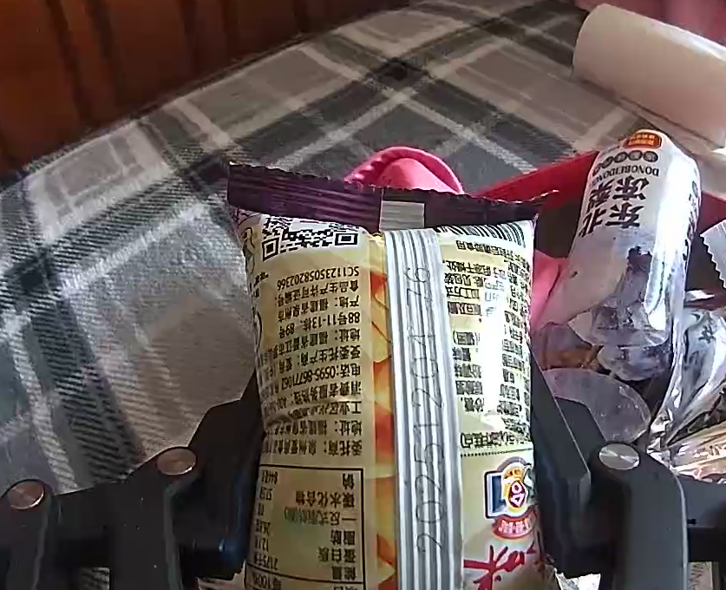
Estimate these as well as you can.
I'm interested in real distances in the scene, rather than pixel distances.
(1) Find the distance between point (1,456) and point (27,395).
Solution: 43 mm.
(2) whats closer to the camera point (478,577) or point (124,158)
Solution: Point (478,577).
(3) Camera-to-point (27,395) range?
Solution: 277 mm.
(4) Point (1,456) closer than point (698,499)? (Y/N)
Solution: N.
